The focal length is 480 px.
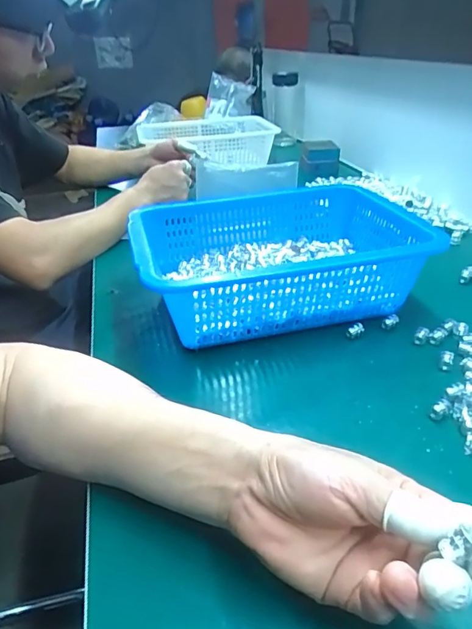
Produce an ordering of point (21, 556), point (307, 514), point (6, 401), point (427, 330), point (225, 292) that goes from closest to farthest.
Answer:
point (307, 514) → point (6, 401) → point (225, 292) → point (427, 330) → point (21, 556)

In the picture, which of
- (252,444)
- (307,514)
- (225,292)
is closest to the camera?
(307,514)

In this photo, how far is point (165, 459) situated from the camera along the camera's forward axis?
0.29 metres

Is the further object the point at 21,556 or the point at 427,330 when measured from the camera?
the point at 21,556

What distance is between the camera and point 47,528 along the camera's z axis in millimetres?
1164

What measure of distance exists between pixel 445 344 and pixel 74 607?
3.211 feet

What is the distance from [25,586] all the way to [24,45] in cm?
104.4

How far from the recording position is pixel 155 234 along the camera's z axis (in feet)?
1.94

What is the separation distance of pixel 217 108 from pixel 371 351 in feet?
3.81

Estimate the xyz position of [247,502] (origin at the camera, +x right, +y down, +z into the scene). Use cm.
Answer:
(0.6, 10.1, 25.7)

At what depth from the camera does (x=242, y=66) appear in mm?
2068

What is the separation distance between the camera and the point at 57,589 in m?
1.03

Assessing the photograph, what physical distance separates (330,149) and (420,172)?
208 millimetres

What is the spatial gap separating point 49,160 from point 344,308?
785 mm

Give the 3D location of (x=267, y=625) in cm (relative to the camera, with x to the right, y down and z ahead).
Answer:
(1.7, 17.0, 26.1)

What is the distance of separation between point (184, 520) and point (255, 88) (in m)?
1.33

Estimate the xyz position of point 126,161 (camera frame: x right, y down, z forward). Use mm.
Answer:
(-220, -307, 960)

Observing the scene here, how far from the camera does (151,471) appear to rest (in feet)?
0.96

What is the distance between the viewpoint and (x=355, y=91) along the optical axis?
107.0 centimetres

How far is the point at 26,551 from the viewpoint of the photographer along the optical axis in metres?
1.11

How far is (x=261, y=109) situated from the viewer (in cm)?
143.1

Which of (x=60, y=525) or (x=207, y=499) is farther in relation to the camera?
(x=60, y=525)

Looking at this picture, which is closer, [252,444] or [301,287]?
[252,444]
